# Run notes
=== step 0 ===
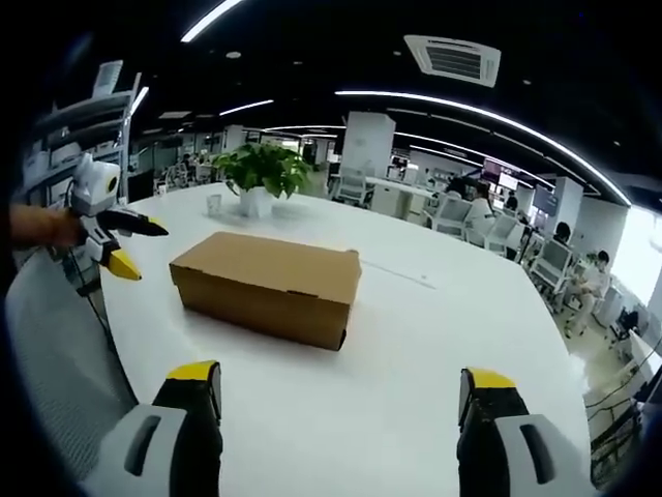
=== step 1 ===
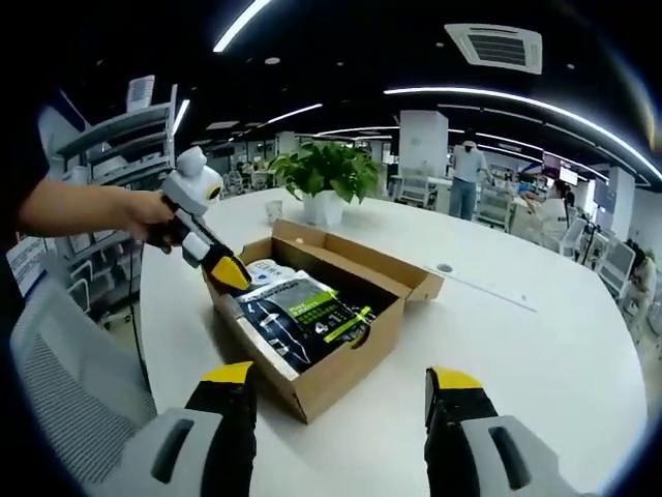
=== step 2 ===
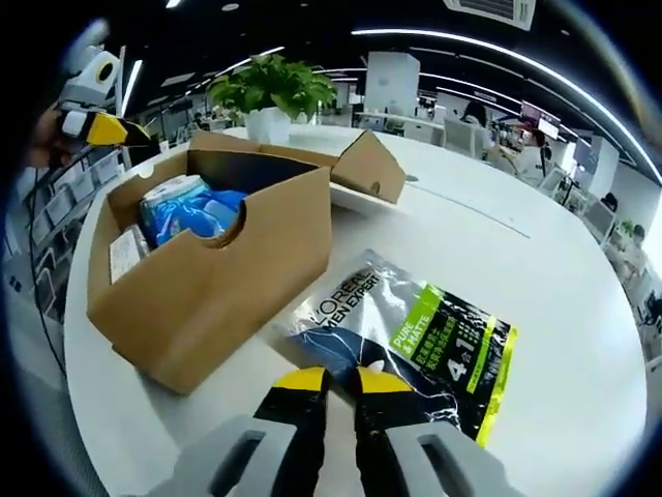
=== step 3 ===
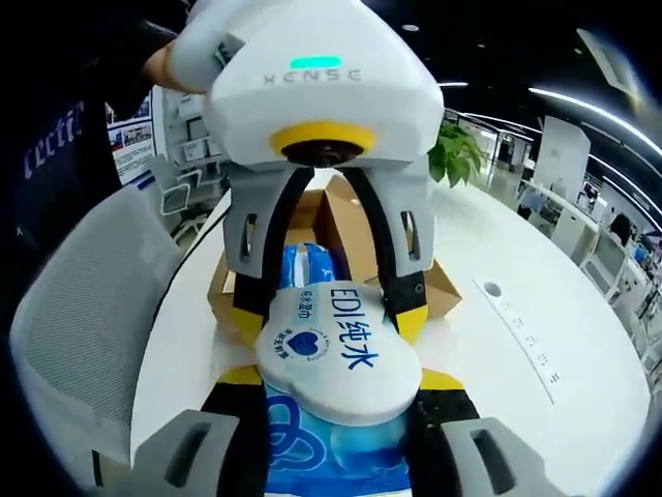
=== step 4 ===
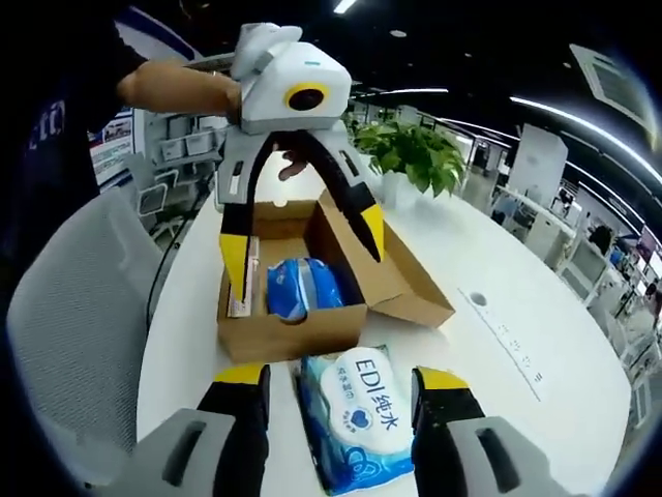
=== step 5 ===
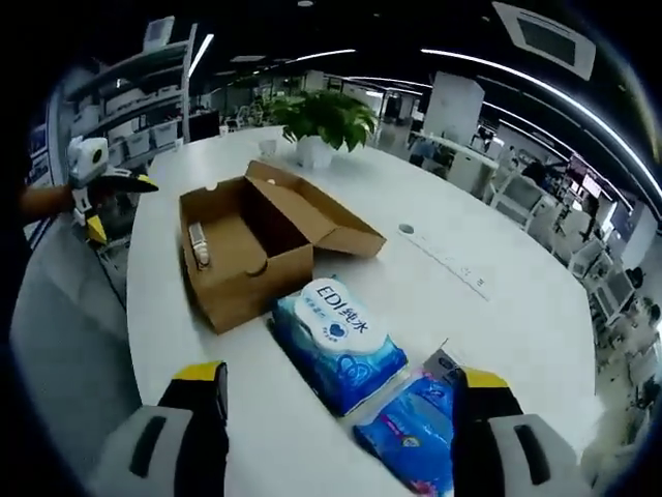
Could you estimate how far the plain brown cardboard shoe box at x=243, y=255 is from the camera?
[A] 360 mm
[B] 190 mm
[A] 360 mm
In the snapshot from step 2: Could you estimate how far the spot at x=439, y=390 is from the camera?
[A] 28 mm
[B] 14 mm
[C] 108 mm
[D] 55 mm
[C] 108 mm
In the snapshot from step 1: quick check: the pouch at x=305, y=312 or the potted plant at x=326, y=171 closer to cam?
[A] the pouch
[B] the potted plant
[A] the pouch
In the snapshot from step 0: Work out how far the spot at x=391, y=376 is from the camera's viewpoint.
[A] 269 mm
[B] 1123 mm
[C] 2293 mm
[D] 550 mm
[A] 269 mm
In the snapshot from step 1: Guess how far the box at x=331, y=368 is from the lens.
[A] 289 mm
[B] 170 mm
[B] 170 mm
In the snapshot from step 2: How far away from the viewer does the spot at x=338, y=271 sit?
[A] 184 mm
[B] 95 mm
[A] 184 mm
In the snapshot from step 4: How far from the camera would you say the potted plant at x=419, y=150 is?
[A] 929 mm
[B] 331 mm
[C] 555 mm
[C] 555 mm
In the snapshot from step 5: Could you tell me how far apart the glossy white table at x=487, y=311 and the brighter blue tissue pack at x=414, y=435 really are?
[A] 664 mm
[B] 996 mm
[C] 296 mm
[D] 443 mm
[C] 296 mm
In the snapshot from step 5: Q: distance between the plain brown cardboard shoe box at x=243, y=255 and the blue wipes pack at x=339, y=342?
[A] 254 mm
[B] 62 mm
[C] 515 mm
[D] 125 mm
[A] 254 mm
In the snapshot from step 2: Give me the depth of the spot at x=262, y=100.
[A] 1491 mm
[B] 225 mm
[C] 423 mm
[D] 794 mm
[C] 423 mm
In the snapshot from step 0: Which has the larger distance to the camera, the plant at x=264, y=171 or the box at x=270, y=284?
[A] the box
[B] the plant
[B] the plant
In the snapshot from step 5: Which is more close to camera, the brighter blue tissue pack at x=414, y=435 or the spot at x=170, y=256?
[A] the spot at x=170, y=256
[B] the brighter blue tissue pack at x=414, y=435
[B] the brighter blue tissue pack at x=414, y=435
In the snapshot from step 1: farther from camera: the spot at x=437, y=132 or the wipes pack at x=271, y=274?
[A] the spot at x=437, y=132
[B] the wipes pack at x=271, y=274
[A] the spot at x=437, y=132
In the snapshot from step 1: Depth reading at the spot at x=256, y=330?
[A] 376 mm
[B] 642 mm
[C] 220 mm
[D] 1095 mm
[C] 220 mm
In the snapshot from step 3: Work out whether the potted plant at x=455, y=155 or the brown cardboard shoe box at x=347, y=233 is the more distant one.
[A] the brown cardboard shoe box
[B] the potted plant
[B] the potted plant
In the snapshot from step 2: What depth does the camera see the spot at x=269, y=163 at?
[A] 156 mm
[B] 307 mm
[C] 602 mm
[A] 156 mm
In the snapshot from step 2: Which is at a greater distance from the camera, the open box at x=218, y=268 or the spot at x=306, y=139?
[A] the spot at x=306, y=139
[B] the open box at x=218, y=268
[A] the spot at x=306, y=139
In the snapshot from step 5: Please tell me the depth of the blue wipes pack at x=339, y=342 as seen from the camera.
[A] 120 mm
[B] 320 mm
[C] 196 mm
[C] 196 mm
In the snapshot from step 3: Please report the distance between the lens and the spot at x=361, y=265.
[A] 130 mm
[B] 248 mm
[B] 248 mm
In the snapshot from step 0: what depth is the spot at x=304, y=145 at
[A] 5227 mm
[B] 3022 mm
[A] 5227 mm
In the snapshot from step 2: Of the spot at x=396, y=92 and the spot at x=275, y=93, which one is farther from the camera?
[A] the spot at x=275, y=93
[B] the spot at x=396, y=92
[B] the spot at x=396, y=92
